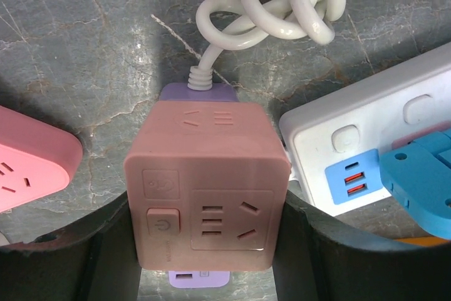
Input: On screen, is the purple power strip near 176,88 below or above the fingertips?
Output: Above.
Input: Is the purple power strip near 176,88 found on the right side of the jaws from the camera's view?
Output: No.
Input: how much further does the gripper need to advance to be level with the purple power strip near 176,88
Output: 5.0 cm.
